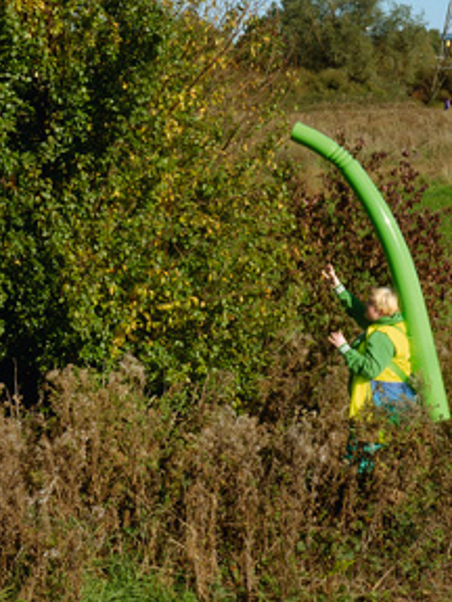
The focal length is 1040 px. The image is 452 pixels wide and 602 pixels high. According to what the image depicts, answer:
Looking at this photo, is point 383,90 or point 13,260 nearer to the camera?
point 13,260

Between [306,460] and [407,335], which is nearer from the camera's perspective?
[306,460]

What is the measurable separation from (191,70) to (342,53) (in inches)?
1931

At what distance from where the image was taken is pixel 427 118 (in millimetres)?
33439

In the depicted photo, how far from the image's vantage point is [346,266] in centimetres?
867

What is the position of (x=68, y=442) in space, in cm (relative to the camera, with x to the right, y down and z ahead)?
(-79, 70, 528)

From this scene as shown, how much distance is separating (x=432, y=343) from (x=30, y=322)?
270 cm

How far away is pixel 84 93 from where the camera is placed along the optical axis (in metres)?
6.73

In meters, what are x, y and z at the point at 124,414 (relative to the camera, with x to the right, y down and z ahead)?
(-0.56, 0.62, 5.77)

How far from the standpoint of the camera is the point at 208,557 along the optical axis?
5295mm

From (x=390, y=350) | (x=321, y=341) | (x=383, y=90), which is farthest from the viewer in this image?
(x=383, y=90)

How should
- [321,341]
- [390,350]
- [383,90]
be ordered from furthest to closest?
[383,90], [321,341], [390,350]

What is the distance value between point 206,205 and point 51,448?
8.90 feet

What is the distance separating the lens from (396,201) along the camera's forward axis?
9.11 metres

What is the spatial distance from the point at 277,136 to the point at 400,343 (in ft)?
7.18

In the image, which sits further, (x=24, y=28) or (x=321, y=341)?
(x=321, y=341)

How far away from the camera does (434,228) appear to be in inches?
346

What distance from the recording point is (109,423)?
5.67m

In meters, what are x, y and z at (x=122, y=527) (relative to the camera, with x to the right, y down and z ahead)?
(-0.54, 1.18, 5.52)

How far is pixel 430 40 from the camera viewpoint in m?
60.8

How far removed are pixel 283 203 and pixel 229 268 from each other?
101 centimetres

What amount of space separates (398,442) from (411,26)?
57014 millimetres

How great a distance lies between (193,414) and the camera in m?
6.27
